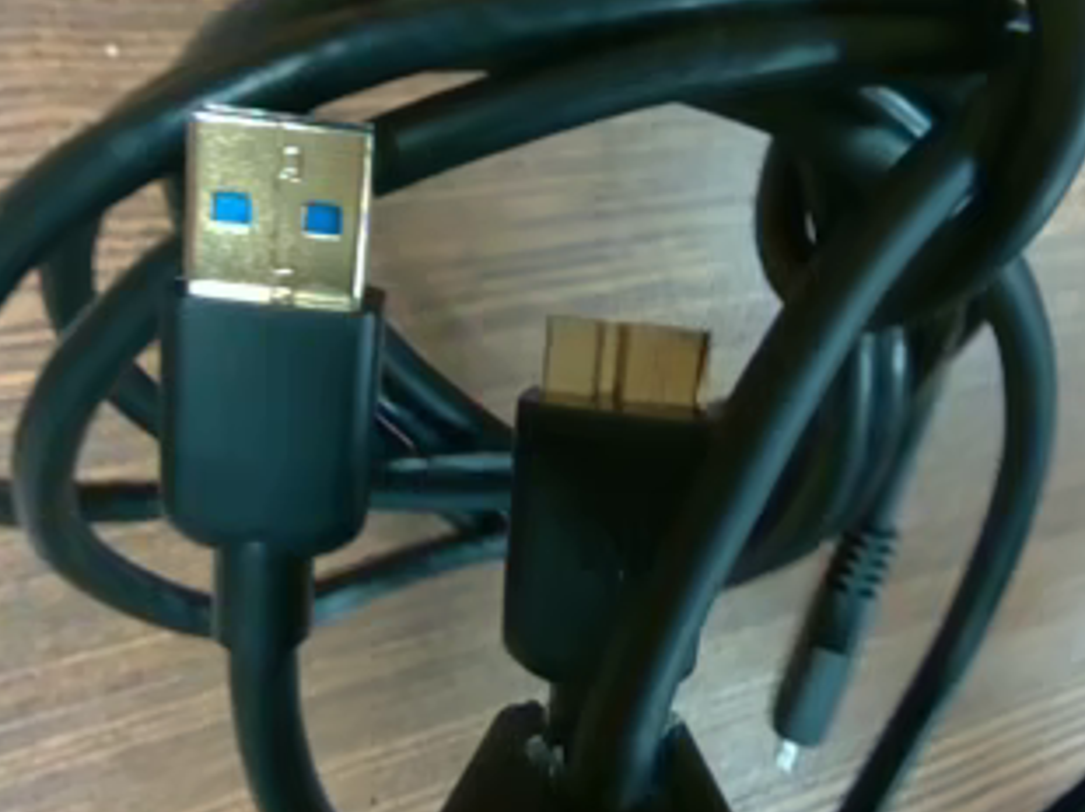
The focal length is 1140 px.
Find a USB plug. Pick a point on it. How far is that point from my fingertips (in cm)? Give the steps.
Where the fingertips would meet: at (585, 765), depth ≈ 9.5 cm
USB plug: at (271, 330), depth ≈ 7.5 cm
Forward = object depth - fingertip depth = 7.5 - 9.5 = -2.0 cm
Right of the fingertips ≈ -2.0 cm
Down from the fingertips ≈ -3.6 cm
Total distance = √(forward² + right² + down²) = √((-2.0)² + (-2.0)² + (-3.6)²) = 4.6 cm
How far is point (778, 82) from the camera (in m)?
0.09
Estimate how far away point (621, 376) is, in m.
0.10
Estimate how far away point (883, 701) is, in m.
0.27
